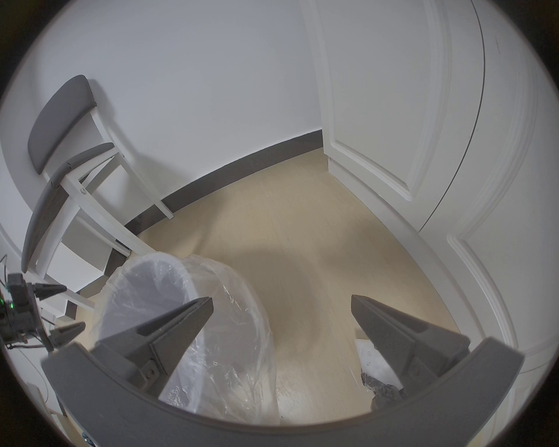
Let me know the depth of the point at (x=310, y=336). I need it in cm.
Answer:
26.5 centimeters
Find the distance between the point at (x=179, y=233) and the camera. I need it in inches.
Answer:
22.0 inches
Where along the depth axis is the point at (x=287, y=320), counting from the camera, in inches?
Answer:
11.7 inches
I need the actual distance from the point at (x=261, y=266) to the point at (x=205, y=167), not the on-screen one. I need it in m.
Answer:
0.495 meters
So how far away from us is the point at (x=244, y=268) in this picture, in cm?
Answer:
40.1 centimeters
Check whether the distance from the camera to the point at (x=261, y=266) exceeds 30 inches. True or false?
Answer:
false
